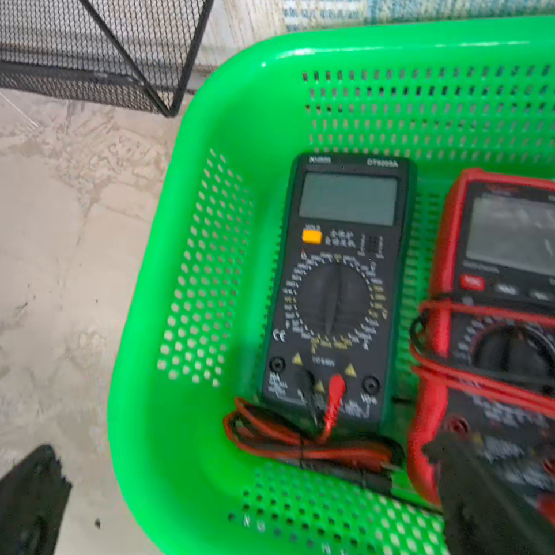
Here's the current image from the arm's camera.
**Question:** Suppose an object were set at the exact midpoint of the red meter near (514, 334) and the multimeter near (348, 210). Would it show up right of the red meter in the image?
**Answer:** no

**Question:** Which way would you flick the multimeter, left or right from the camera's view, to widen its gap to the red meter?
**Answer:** left

